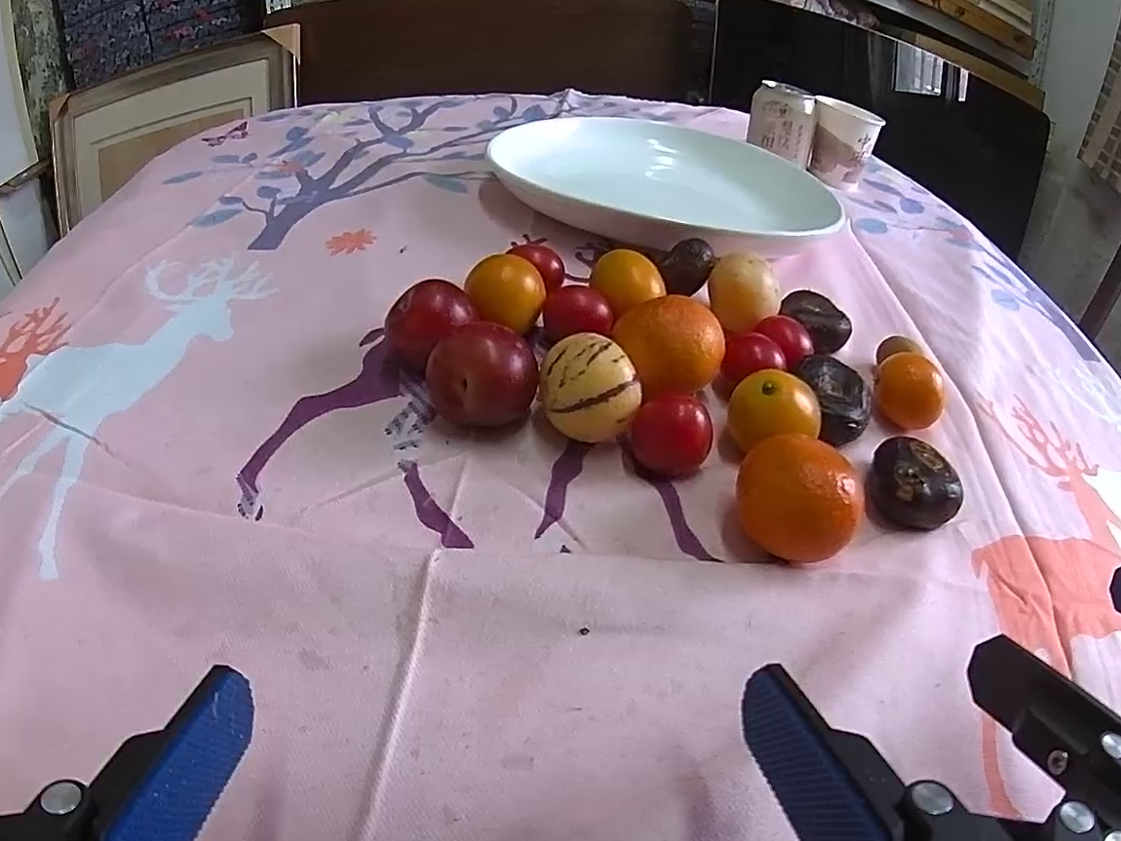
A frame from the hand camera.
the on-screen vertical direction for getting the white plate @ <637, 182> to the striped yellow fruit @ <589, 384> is down
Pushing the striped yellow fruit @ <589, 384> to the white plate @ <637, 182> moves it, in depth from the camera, farther
